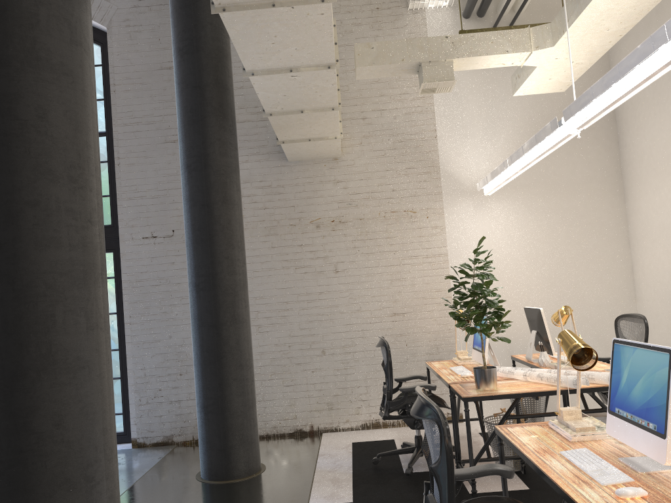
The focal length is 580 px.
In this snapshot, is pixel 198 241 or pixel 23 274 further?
pixel 198 241

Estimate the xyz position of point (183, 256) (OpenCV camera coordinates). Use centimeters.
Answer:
(-169, -5, 645)

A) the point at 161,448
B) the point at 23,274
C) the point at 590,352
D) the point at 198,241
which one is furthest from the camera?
the point at 161,448

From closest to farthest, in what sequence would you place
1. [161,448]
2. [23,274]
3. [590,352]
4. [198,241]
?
[23,274] → [590,352] → [198,241] → [161,448]

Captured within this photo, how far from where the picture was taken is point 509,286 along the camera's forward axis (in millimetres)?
6341

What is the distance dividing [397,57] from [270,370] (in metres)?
3.64

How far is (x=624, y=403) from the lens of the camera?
2.39m

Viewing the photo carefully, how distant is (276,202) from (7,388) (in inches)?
185

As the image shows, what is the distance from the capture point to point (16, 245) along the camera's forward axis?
193 cm

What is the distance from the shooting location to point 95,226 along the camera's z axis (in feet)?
7.07

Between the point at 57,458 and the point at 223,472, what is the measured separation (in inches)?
125

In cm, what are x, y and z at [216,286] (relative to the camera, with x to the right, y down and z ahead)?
(-102, 22, 499)

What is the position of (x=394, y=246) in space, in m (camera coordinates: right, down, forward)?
(0.65, -0.15, 6.40)

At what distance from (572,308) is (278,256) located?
128 inches

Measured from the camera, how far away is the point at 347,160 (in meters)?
6.46

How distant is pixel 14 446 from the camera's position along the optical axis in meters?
1.88

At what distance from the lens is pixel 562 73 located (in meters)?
4.61

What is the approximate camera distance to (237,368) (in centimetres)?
500

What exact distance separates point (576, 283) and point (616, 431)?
417cm

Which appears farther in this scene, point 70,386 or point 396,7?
point 396,7

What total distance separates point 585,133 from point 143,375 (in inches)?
219

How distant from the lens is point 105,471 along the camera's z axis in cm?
207

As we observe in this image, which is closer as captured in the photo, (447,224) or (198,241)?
(198,241)
